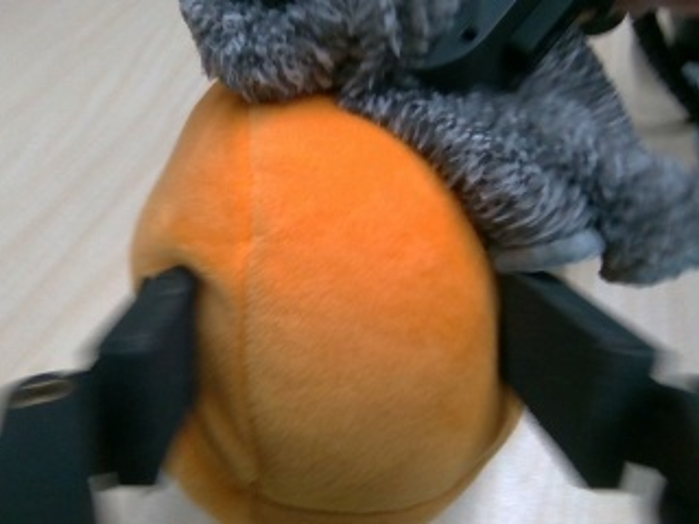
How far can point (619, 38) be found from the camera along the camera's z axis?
13.44 inches

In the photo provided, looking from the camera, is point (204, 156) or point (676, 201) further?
point (676, 201)

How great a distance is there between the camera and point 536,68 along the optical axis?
11.4 cm

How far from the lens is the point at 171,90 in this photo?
30.8cm

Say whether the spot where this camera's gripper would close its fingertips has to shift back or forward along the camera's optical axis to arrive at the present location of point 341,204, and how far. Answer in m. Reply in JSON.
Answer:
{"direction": "back", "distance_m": 0.018}

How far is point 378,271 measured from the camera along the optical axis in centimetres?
8.9

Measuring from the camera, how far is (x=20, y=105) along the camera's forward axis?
0.300 m

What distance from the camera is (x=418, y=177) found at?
0.103 metres

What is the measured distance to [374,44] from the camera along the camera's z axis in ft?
0.334

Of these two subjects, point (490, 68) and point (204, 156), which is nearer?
point (204, 156)

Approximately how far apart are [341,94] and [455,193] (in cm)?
3.4

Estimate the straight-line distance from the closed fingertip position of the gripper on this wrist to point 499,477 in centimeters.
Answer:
9.9

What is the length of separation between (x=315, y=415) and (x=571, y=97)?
9.3 cm

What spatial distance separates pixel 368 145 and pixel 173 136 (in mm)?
214

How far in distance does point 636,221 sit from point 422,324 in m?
0.057

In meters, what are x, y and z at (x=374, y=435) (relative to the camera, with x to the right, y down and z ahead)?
(0.004, 0.029, 0.081)

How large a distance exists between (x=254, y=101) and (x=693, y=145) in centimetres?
27.4

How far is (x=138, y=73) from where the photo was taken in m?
0.321

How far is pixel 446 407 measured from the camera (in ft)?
0.277

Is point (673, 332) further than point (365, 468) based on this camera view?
Yes

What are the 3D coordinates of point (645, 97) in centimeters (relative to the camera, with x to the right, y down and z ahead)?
(17.8, -10.0, 30.1)

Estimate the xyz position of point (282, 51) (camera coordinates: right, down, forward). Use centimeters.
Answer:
(-1.4, -4.5, 10.0)

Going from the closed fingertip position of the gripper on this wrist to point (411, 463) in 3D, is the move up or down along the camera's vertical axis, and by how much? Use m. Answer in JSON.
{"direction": "down", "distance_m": 0.028}

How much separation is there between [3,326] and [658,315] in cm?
28.3

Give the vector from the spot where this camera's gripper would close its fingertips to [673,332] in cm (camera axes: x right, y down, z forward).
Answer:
(13.1, 2.1, 8.9)

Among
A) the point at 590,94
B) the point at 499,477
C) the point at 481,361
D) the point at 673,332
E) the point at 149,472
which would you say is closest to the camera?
the point at 149,472

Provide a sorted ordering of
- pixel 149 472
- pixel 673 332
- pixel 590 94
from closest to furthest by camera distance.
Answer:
pixel 149 472 → pixel 590 94 → pixel 673 332
